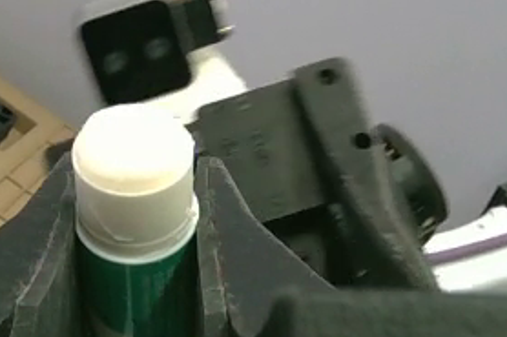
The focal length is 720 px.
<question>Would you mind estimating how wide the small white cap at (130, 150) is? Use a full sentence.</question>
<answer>To fit around the small white cap at (130, 150), the fingers should spread 16 mm.</answer>
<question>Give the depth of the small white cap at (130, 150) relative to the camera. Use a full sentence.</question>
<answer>The small white cap at (130, 150) has a depth from the camera of 101 mm.</answer>
